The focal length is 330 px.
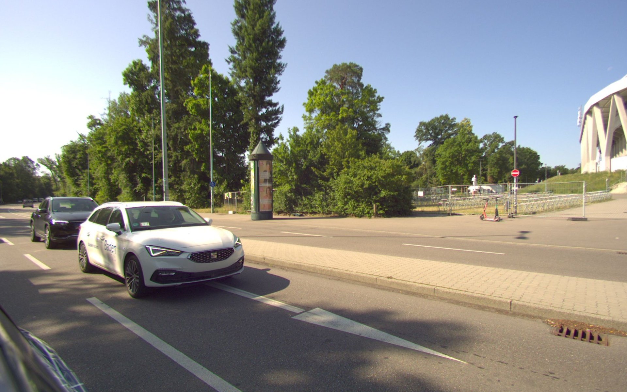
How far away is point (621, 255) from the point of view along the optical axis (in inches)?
346

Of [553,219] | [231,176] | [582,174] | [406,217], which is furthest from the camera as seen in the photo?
[582,174]

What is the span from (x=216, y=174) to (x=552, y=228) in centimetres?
3412

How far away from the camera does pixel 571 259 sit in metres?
8.03

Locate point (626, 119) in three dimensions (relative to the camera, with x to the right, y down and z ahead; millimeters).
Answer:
(65451, -15159, 67024)

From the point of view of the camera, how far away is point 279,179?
28015mm

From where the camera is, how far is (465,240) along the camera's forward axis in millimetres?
12101

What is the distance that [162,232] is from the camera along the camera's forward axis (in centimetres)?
524

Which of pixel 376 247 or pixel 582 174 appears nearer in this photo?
pixel 376 247

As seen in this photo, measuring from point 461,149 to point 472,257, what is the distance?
237ft

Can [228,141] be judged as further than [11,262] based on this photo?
Yes

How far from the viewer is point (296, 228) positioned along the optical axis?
17.3 meters

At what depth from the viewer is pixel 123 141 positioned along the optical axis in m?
45.5

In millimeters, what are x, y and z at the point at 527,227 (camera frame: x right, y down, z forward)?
(10168, 1464, 15104)

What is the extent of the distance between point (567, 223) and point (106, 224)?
1913 centimetres

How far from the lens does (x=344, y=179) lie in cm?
2229

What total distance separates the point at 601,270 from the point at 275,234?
10456 millimetres

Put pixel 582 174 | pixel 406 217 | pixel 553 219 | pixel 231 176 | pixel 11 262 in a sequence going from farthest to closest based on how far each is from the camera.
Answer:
pixel 582 174
pixel 231 176
pixel 406 217
pixel 553 219
pixel 11 262

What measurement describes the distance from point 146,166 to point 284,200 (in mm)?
28262

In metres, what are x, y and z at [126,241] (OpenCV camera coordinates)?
(-2.81, 0.71, 5.04)

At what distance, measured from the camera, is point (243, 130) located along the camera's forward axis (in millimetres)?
38946

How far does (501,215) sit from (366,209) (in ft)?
27.4
